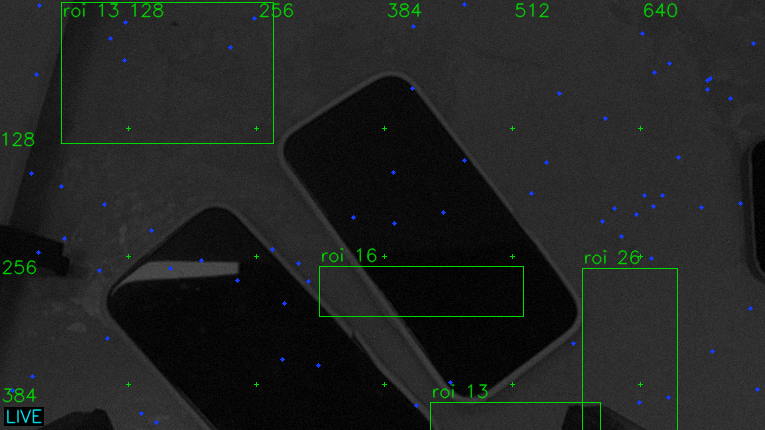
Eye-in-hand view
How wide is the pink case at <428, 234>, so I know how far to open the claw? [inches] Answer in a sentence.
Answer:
I'd put it at 2.9 inches.
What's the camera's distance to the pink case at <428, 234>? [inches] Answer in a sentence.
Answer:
That's 13.5 inches.
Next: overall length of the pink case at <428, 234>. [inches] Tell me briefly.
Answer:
Maybe 5.9 inches.
